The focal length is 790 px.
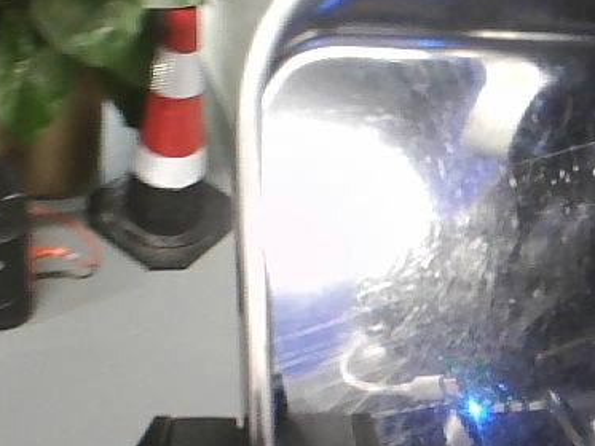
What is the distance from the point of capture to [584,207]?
20.9 cm

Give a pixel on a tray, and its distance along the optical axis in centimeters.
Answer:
[474, 209], 19.6 centimeters

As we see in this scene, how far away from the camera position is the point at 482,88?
19.5cm

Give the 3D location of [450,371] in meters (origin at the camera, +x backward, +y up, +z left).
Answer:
(-0.192, -0.036, -0.036)

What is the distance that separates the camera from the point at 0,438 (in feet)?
3.759

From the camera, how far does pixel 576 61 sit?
0.205 metres

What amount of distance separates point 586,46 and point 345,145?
6.9cm

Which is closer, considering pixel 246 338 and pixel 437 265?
pixel 246 338

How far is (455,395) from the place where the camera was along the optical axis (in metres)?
0.193

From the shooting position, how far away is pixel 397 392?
18.8 cm

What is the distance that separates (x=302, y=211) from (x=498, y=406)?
0.070 meters

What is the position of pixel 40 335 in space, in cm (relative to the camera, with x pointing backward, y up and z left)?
(-130.8, -18.9, 43.2)

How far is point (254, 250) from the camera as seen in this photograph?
0.125 meters

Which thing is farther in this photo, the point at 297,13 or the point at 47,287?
the point at 47,287

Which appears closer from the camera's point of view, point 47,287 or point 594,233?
point 594,233

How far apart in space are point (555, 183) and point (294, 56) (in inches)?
2.97

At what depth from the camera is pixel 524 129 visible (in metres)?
0.201
